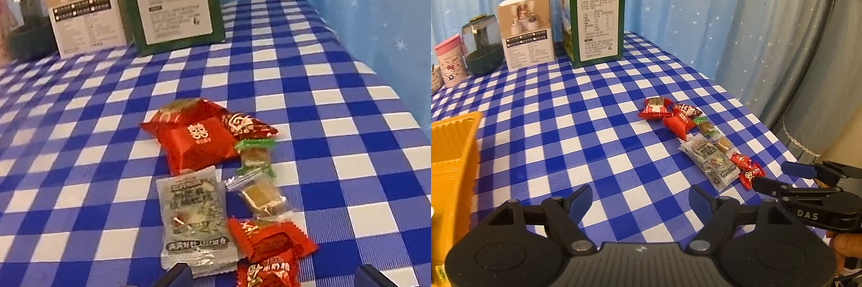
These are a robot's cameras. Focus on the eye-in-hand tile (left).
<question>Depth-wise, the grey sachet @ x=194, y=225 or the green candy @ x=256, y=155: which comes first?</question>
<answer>grey sachet</answer>
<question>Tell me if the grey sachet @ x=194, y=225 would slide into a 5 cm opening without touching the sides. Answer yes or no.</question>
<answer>Yes.</answer>
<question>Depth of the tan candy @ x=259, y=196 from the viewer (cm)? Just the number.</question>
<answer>24.8</answer>
